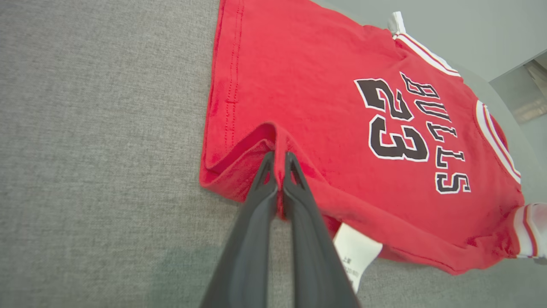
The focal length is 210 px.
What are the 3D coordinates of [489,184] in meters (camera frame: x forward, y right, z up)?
(0.245, 0.265, -0.045)

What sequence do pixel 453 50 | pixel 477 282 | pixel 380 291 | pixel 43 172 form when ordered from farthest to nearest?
pixel 453 50 → pixel 477 282 → pixel 380 291 → pixel 43 172

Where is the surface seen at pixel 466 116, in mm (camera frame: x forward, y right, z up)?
(293, 280, 44)

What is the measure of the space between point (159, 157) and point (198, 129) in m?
0.030

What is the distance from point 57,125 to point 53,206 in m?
0.045

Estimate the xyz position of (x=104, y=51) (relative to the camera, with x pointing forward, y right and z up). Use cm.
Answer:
(13.8, -11.5, 6.5)

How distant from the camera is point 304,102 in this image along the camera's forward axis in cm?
18.7

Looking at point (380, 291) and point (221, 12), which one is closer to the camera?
point (380, 291)

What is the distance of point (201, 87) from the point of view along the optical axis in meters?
0.153

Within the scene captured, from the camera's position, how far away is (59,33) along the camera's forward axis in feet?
0.433

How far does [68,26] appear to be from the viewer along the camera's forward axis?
5.37 inches

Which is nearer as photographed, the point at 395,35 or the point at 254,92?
the point at 254,92

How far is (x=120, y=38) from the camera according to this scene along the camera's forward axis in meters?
0.146

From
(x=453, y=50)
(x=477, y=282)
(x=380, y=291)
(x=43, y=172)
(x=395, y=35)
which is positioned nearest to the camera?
(x=43, y=172)

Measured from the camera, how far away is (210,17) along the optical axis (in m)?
0.186

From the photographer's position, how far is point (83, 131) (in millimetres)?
116

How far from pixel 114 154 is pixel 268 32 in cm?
17.3

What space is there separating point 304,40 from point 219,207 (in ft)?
0.630

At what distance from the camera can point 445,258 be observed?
0.160m

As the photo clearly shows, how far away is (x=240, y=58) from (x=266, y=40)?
0.041m

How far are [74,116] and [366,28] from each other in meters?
0.329

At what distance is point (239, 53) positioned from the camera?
0.180m
